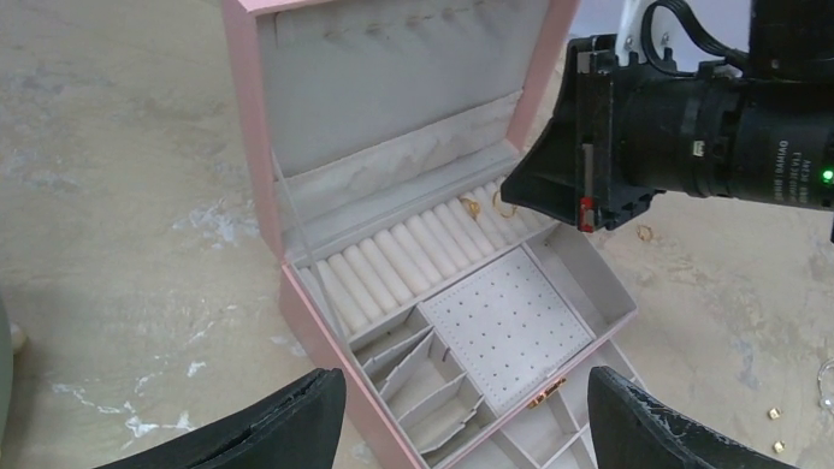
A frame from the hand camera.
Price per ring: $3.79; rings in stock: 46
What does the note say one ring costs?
One ring costs $3.79.
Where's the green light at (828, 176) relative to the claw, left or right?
right
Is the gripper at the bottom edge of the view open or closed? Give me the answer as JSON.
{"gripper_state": "open"}
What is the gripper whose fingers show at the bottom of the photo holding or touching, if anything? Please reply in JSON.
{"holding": null, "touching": null}
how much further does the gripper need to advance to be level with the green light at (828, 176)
9.4 cm
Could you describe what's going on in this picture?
A pink jewelry box with a pale lining stands open on a worn, mottled surface, showing padded ring rolls, small compartments and a panel dotted with holes. A black robot arm reaches in from the upper right near a couple of gold-coloured rings, while two dark gripper fingers show at the bottom edge. A few small pieces of jewelry lie on the surface to the right.
